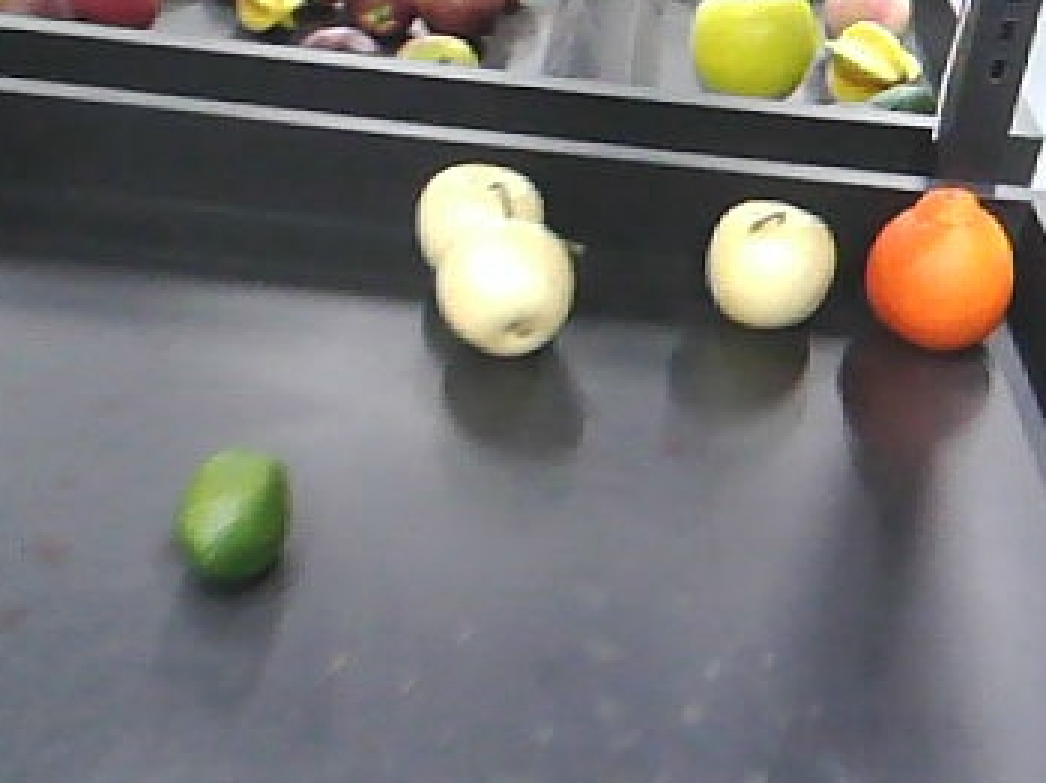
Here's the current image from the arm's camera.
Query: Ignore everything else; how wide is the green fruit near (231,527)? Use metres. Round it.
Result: I'd estimate 0.05 m.
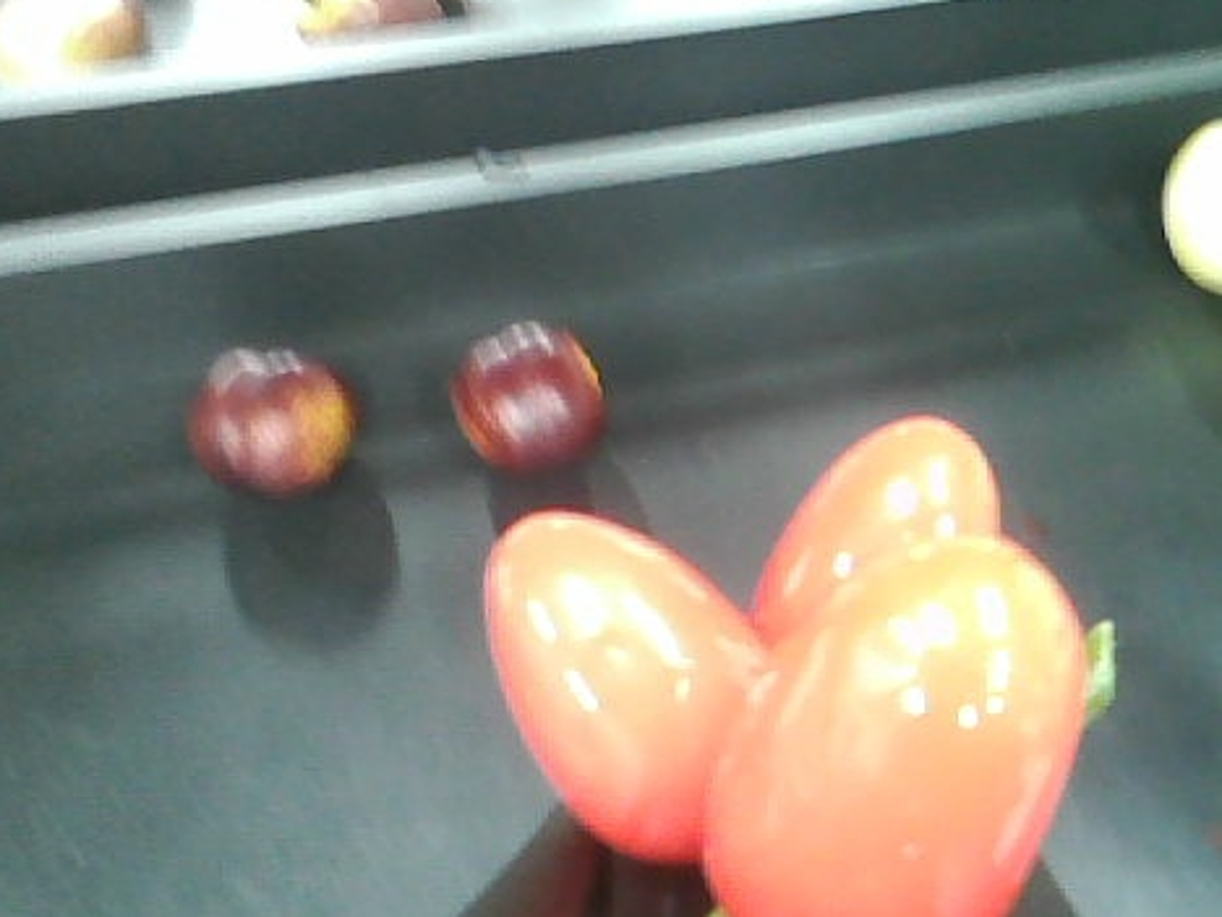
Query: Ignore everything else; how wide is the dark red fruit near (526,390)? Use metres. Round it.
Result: I'd estimate 0.06 m.
